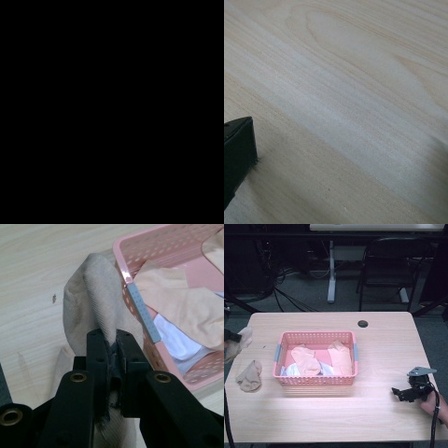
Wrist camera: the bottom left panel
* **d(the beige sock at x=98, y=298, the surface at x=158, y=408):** 2.7 inches.
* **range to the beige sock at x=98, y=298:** 4.5 inches.
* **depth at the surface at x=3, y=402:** 32.9 inches.
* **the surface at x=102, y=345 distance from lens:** 3.7 inches.
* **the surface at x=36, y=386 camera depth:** 11.5 inches.
